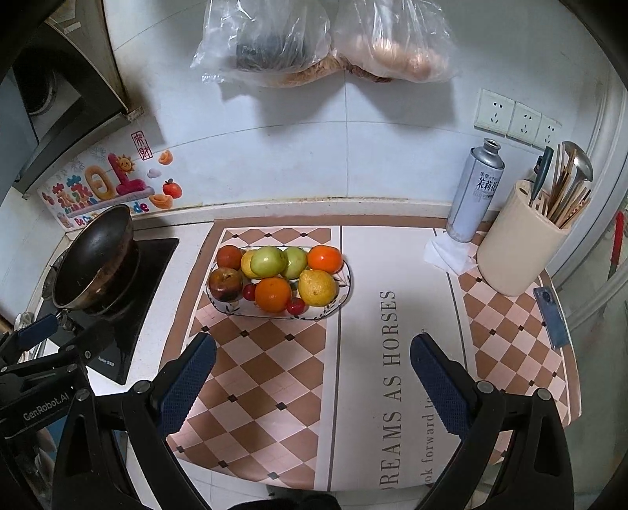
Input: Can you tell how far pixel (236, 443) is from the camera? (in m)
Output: 0.291 m.
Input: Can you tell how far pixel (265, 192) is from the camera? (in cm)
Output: 54.6 cm.
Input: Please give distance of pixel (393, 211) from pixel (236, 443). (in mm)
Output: 575 mm.
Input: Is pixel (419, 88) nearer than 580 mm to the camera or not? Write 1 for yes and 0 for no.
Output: 1
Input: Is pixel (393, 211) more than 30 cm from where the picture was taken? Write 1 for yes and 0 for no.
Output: 1
